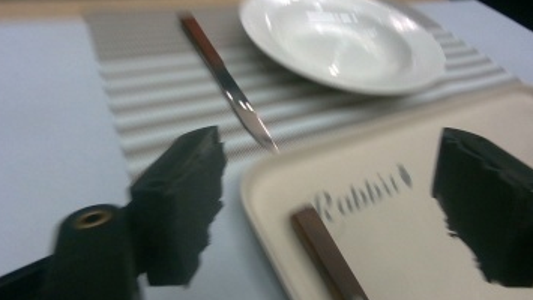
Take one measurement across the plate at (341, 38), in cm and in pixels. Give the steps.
Physical size ≈ 20.6 cm
Opposite edges: (241, 9), (443, 67)
Size in the image = sqrt((443 - 241)^2 + (67 - 9)^2) = 210 px
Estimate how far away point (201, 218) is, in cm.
8.1
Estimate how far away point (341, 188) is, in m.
0.227
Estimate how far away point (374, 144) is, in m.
0.266
